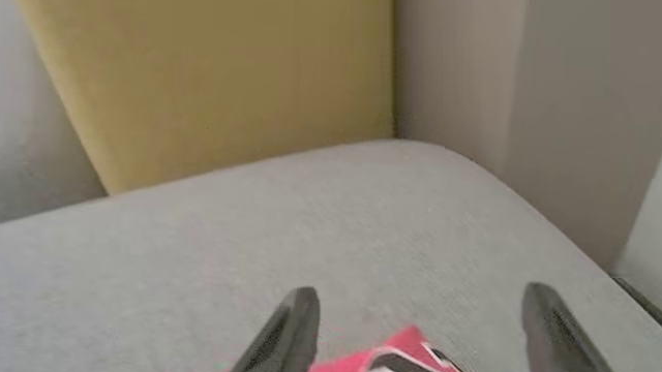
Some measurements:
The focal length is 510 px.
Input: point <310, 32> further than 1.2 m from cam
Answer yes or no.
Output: no
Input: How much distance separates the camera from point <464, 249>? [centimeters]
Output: 31.6 cm
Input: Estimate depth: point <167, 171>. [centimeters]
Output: 50.5 cm
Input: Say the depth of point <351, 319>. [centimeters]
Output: 26.8 cm
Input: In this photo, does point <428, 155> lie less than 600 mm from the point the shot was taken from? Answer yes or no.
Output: yes
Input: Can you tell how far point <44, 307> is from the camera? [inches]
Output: 11.7 in
